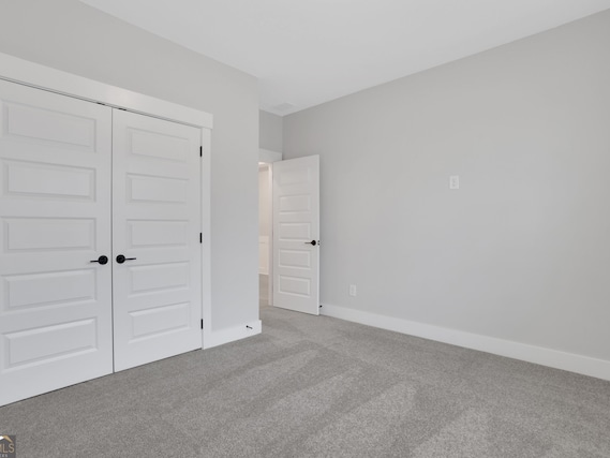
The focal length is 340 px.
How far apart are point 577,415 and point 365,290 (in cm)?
233

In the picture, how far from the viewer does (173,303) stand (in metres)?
3.09

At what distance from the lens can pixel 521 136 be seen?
3175mm

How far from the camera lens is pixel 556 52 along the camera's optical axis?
9.81 feet

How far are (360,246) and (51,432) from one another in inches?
135

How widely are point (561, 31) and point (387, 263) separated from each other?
2664 mm

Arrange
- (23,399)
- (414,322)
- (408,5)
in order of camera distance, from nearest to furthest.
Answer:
(23,399), (408,5), (414,322)

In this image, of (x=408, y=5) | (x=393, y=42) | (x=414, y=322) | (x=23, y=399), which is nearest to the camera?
(x=23, y=399)

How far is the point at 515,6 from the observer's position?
8.79 ft

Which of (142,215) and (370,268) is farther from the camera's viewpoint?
(370,268)

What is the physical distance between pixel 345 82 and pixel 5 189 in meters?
3.43

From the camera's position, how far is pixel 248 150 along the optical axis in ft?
12.2

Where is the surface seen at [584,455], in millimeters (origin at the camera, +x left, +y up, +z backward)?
(-1475, -1195, -1849)

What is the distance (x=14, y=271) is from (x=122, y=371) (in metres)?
1.13

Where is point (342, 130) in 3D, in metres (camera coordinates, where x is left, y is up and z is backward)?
(-0.49, 1.31, -4.51)

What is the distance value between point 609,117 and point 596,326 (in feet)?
5.51

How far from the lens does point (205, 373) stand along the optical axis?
2.74m

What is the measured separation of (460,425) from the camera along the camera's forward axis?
209 centimetres

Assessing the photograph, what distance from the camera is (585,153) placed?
2.88m

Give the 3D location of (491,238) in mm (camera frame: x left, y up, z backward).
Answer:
(-1803, -93, -3353)

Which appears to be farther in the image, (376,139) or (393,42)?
(376,139)

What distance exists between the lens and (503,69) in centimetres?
326

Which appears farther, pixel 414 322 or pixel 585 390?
pixel 414 322
